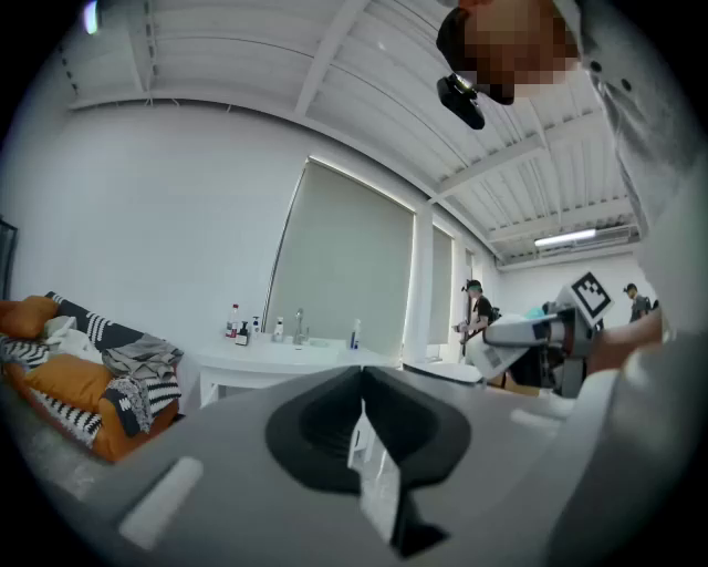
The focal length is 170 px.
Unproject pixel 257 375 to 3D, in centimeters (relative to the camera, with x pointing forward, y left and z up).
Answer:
(59.5, 42.0, -39.5)

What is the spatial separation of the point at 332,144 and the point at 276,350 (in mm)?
1891

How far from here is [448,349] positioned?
2314 mm

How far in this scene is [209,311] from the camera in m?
0.881

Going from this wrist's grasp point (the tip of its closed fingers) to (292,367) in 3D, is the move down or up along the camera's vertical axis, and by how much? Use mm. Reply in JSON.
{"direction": "down", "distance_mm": 305}

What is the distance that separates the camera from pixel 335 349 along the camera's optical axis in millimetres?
1122

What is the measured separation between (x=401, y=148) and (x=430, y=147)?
33.1 centimetres

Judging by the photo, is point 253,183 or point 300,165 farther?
point 300,165

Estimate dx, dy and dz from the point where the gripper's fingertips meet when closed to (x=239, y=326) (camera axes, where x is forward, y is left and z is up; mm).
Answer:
(719, 677, -194)

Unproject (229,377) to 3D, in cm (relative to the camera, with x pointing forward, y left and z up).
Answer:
(53.5, 52.0, -38.7)

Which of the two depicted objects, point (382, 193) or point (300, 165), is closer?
point (300, 165)

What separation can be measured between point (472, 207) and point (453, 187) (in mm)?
815

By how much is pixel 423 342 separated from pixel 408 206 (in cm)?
171.8

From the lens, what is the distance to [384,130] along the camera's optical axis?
4.376ft

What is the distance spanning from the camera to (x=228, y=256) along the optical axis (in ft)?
3.163

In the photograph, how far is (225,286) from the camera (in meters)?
0.944

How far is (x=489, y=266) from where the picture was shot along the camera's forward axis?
3.020m

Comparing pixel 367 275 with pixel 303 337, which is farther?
pixel 367 275

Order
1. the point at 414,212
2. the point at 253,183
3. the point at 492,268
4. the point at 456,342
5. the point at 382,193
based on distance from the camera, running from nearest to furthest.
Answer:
1. the point at 253,183
2. the point at 382,193
3. the point at 414,212
4. the point at 456,342
5. the point at 492,268

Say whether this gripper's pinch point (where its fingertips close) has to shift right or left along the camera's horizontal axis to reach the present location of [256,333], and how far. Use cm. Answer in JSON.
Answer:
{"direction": "left", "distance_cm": 62.1}

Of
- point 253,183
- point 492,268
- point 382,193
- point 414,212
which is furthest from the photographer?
point 492,268

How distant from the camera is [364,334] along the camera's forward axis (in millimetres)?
1594

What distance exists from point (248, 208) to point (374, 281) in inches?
50.79

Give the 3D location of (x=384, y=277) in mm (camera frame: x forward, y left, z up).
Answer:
(1763, -303, 61)

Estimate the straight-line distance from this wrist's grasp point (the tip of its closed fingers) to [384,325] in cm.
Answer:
168.4

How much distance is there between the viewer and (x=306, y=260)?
4.500 ft

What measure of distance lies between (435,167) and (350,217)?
1.279 m
